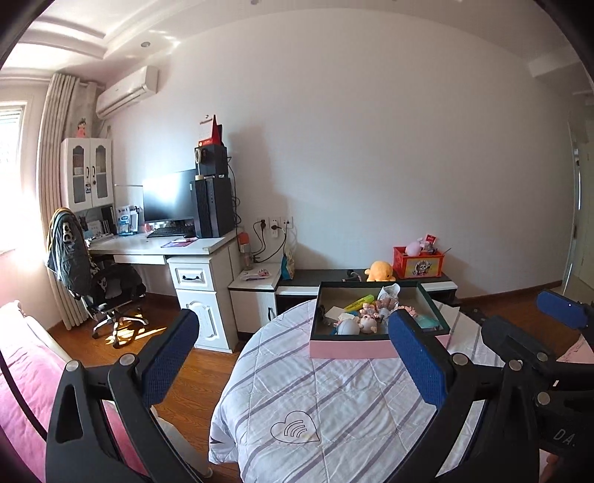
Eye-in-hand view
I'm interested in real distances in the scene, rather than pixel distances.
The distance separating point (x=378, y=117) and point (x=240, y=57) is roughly 4 feet.
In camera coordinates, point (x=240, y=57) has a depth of 4 feet.
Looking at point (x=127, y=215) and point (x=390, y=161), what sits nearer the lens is point (x=390, y=161).
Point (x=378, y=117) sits 4 feet from the camera.
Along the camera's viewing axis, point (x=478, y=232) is 5 feet out.
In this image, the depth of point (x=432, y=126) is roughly 4 feet.
